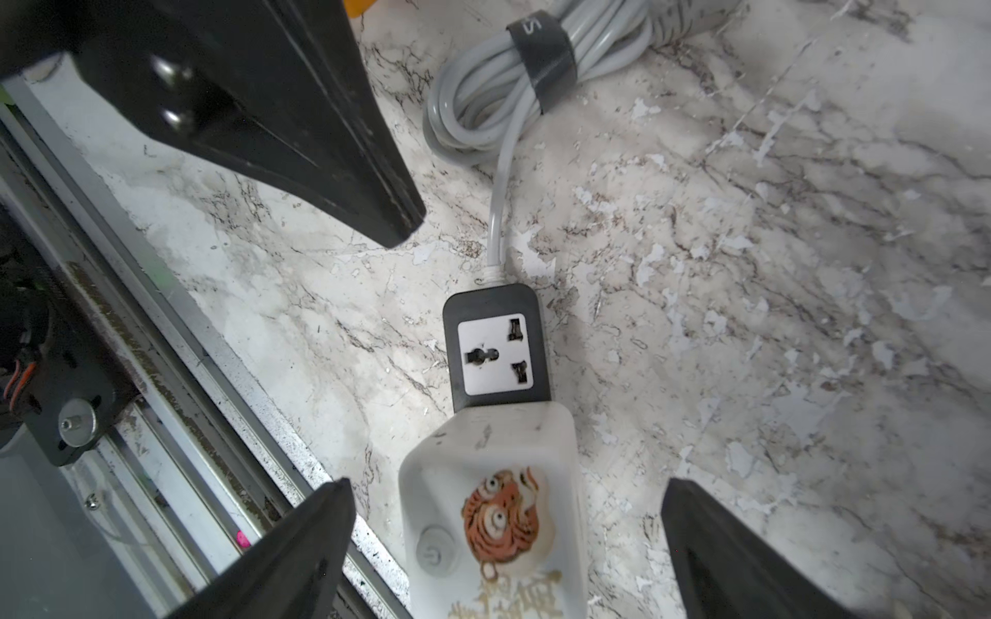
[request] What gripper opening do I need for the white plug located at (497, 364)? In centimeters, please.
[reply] 3.5 centimeters
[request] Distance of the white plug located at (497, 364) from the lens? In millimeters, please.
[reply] 169 millimeters
